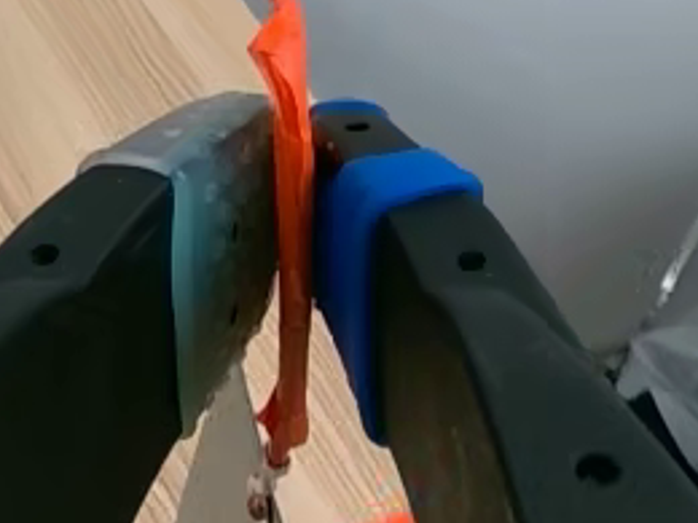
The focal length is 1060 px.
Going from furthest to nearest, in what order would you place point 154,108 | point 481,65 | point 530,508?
point 481,65 > point 154,108 > point 530,508

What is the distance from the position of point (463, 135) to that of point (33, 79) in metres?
0.511

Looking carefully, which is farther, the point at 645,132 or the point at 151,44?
the point at 645,132

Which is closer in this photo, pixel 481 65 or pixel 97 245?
pixel 97 245

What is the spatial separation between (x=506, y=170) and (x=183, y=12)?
457mm

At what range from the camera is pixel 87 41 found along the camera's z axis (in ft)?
2.067

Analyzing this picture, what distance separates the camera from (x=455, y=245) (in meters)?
0.093

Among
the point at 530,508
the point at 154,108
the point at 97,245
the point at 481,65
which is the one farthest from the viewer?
the point at 481,65

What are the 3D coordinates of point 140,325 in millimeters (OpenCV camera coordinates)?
(-18, 5, 96)

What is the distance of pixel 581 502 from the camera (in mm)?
66

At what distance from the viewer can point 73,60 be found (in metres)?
0.616

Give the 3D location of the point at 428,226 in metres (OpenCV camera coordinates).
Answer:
(0.007, -0.003, 0.096)

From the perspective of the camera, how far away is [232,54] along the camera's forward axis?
667mm

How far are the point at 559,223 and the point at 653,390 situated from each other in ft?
0.985

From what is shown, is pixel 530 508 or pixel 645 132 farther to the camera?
pixel 645 132

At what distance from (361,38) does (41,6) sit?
1.235 ft

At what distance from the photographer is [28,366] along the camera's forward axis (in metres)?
0.079

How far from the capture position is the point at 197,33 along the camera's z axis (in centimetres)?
66.7

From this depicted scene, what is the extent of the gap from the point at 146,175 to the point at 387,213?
0.023 m

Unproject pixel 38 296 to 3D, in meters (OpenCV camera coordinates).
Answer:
(-0.023, 0.002, 0.081)

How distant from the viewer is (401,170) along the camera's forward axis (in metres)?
0.104

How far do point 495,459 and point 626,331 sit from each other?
1.162m

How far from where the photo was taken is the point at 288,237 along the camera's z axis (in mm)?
122
